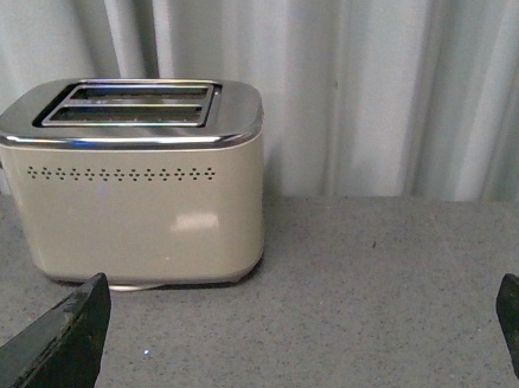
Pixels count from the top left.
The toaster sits 34.3 cm from the gripper's fingertips.
